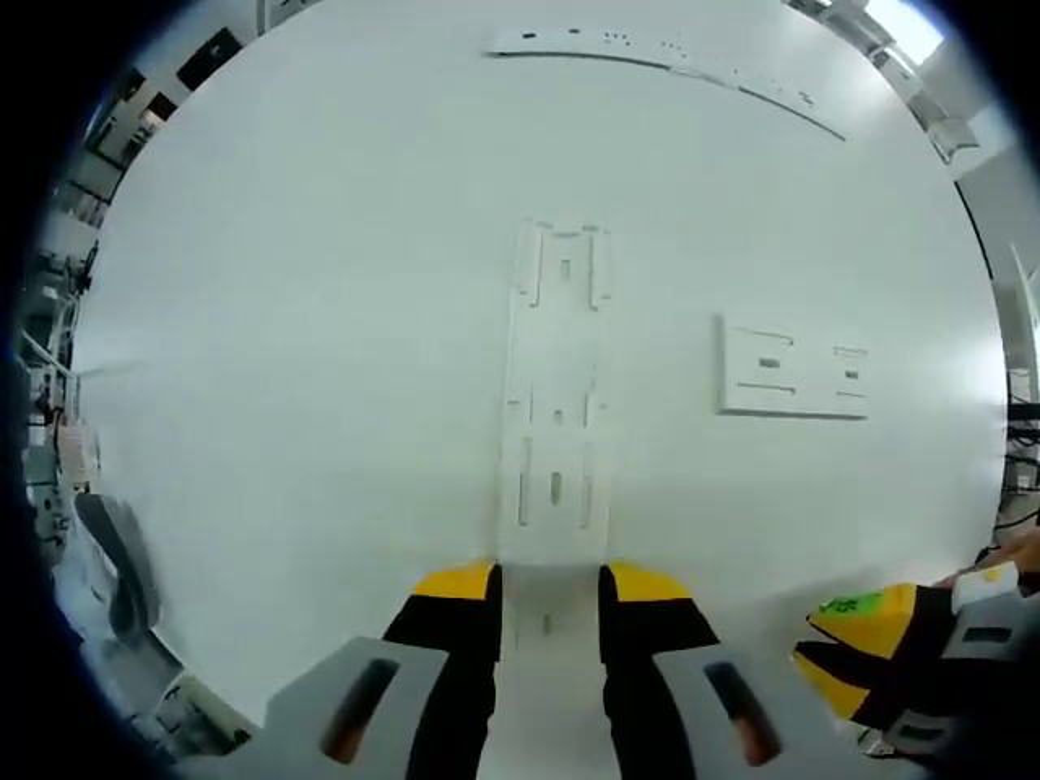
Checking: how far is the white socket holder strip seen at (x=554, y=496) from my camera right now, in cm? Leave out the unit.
12.2
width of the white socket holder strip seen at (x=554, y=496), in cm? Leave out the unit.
3.6
